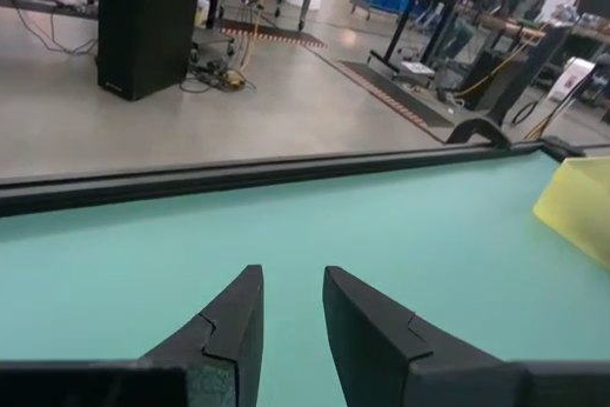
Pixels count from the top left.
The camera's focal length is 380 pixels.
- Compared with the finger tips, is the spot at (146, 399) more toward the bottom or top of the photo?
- The spot at (146, 399) is nearer the bottom of the photo than the finger tips.
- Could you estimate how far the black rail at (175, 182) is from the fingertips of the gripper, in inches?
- The gap is 7.9 in.
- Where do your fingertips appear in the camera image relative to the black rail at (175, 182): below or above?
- The fingertips appear below the black rail at (175, 182) in the camera image.
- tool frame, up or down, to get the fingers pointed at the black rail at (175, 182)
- It's down.
